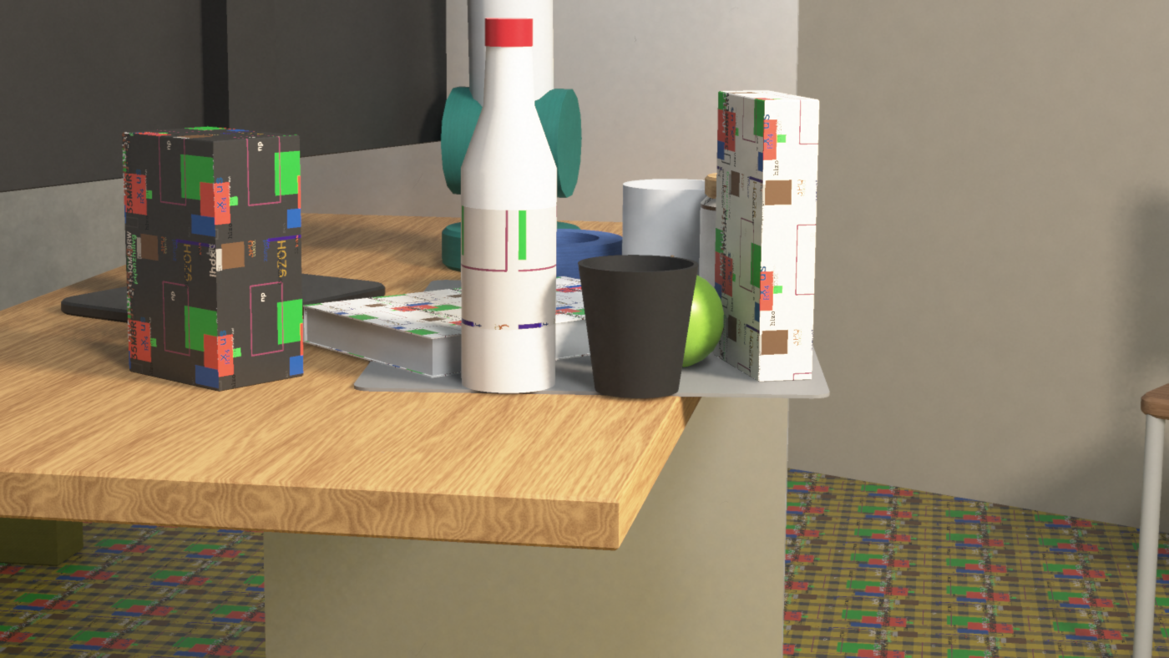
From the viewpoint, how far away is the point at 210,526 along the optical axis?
1.096m

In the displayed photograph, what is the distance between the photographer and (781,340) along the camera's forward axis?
134.0 centimetres

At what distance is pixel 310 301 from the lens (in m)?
1.599

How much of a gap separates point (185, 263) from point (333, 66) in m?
0.442

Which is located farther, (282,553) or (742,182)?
(282,553)

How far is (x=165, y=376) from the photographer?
134.5 centimetres

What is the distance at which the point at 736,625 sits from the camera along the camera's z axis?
2232mm

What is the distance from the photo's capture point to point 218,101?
62.27 inches

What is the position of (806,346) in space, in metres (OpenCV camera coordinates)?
(0.143, 0.011, 1.345)

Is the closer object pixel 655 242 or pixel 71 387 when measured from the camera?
pixel 71 387

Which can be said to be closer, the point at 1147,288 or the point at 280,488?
the point at 280,488

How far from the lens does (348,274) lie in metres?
1.803

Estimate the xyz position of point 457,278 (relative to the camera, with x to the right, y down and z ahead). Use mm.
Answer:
(-108, -43, 1784)

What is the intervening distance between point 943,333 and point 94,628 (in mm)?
1846

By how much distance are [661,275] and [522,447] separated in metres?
0.164

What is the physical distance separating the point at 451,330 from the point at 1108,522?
3.034 meters

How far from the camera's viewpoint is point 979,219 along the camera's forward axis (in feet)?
13.895
